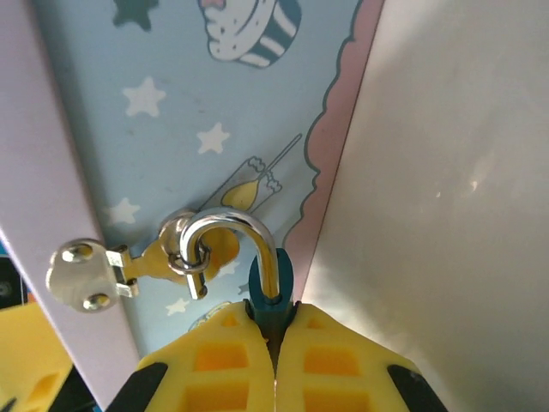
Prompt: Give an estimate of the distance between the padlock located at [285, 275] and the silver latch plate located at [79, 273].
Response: 1.9 inches

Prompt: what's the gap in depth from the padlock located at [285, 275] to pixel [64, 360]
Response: 1.5 inches

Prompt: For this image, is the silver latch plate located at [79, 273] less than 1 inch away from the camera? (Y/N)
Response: N

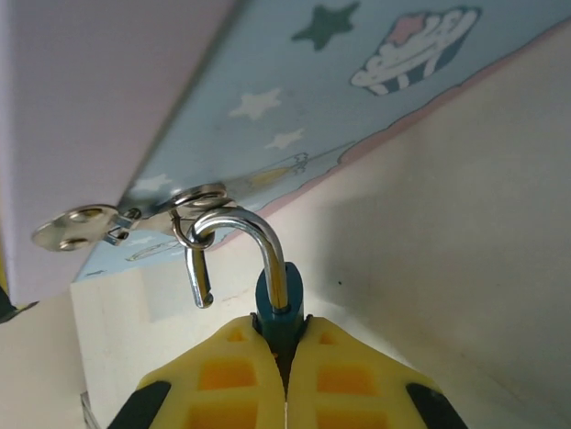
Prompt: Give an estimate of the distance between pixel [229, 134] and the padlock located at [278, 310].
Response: 1.7 inches

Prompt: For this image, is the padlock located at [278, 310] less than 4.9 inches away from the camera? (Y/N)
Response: Y

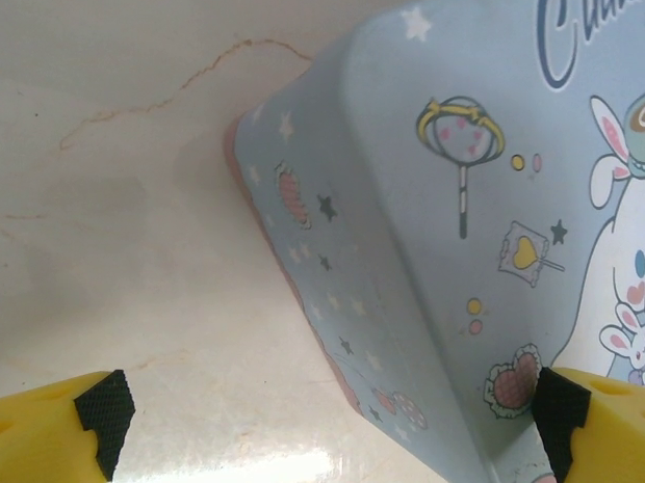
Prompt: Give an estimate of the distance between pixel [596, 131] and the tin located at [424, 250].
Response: 2.2 inches

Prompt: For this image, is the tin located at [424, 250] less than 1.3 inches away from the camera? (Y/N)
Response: N

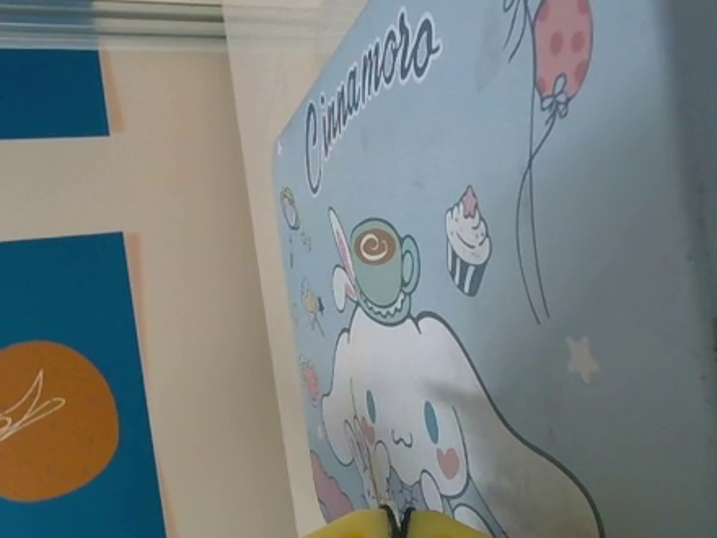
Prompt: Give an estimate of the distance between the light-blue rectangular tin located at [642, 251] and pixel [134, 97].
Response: 30.3 inches

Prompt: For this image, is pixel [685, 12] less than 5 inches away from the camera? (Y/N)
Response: Y

